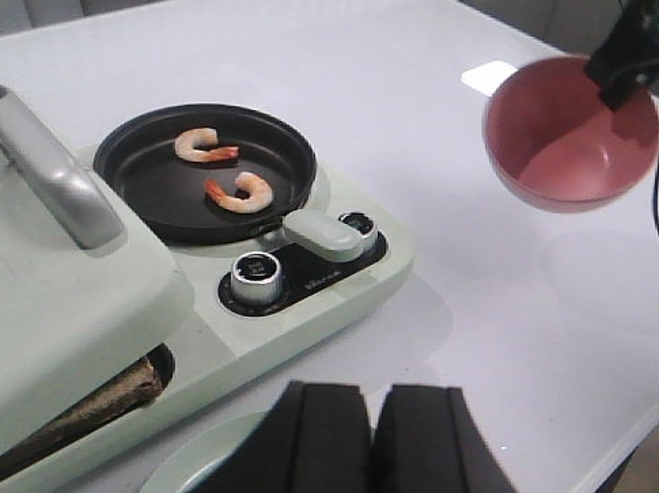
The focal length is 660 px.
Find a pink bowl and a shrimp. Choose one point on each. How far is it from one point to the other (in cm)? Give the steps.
Pink bowl: pixel (567, 154), depth ≈ 54.6 cm
Shrimp: pixel (189, 141), depth ≈ 56.1 cm
Offset across the image ≈ 31.3 cm
Depth offset = 56.1 - 54.6 = 1.5 cm
Total distance = √(offset across the image² + depth offset²) = √(31.3² + 1.5²) = 31.3 cm
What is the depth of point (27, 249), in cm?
35.7
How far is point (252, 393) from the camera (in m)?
0.458
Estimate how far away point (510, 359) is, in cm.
51.0
